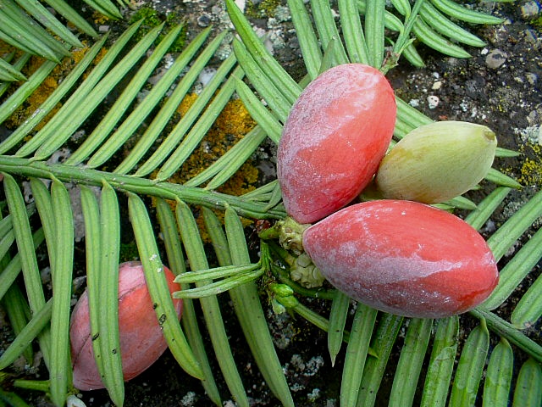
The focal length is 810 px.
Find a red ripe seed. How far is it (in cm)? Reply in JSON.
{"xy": [403, 258], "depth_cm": 10.2}
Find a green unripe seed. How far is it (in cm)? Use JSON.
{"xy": [437, 162], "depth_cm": 10.5}
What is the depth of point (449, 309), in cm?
10.6
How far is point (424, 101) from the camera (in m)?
0.148
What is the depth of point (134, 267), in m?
0.127
